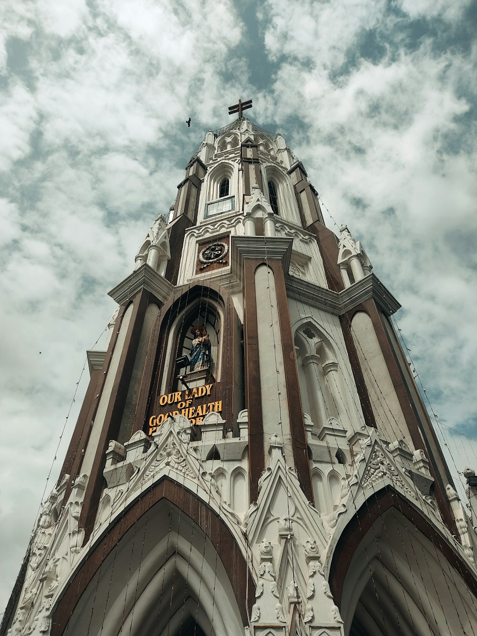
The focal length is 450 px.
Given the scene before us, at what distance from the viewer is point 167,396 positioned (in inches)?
547

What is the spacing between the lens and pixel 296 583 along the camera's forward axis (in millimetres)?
8453

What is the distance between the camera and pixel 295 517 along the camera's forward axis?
9414 mm

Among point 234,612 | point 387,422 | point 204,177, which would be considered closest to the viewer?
point 234,612

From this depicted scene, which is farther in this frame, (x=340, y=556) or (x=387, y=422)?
(x=387, y=422)

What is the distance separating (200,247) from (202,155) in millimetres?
12920

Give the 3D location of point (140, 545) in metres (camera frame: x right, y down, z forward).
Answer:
(-2.32, 5.39, 10.59)

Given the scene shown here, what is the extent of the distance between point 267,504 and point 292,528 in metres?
0.70

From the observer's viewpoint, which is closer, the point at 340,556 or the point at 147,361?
the point at 340,556

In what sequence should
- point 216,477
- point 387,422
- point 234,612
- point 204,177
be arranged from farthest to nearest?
point 204,177 > point 387,422 > point 216,477 > point 234,612

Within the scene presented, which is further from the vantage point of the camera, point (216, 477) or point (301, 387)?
point (301, 387)

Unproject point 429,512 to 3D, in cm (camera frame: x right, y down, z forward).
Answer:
(468, 477, 1098)

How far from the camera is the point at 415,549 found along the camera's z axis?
35.7 ft

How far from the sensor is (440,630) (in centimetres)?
1033

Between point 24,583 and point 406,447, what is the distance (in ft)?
34.8

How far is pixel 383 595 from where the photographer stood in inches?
440

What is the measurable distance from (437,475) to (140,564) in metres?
8.27

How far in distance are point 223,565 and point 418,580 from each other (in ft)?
16.8

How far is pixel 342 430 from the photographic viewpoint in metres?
12.5

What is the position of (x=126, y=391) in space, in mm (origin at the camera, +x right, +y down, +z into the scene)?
(-3534, 2326, 14062)

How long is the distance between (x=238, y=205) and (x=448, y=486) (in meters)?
16.7

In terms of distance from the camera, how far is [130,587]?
10.3 meters

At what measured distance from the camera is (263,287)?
14.7m
